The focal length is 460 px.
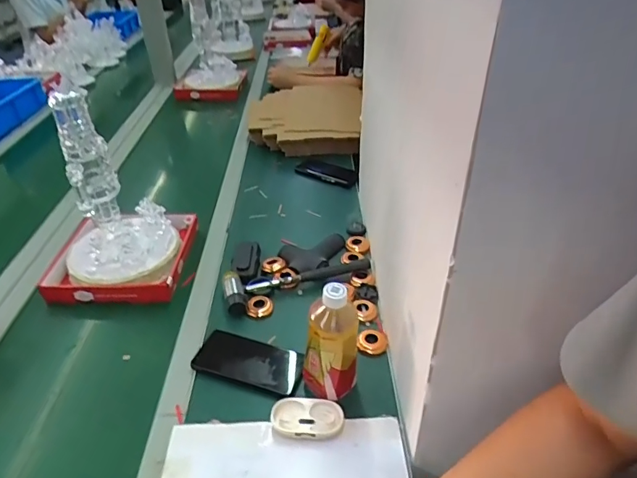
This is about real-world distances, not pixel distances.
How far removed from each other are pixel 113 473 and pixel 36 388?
0.607ft

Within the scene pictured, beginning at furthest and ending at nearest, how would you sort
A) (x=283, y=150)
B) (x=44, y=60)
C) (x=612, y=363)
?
(x=44, y=60) → (x=283, y=150) → (x=612, y=363)

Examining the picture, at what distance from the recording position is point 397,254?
0.64 meters

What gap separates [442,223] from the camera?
0.44m

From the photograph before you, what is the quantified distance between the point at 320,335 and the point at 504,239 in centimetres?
28.3

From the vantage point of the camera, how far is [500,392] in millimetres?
484

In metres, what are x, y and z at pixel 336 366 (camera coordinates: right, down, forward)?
(0.023, 0.167, 0.606)

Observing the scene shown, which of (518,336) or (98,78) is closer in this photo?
(518,336)

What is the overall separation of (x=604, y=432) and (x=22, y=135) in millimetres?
1535

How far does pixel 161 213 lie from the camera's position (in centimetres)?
91.6

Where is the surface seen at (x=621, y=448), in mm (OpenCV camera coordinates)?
(239, 165, 364)

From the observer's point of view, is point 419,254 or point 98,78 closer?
point 419,254

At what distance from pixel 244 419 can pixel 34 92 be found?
147.7 cm

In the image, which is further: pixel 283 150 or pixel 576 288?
pixel 283 150

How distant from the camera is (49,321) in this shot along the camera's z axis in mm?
820

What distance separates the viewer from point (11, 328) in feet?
2.55

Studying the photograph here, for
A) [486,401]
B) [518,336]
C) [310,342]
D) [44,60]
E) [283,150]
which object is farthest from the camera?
[44,60]

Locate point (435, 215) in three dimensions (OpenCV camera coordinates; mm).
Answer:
(115, -23, 453)

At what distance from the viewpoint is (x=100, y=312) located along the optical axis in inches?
32.94

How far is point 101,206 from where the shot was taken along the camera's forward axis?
2.777 feet

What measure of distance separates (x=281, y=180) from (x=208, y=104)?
2.212 ft

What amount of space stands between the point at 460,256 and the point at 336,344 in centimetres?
25.2

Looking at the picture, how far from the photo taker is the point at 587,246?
380mm
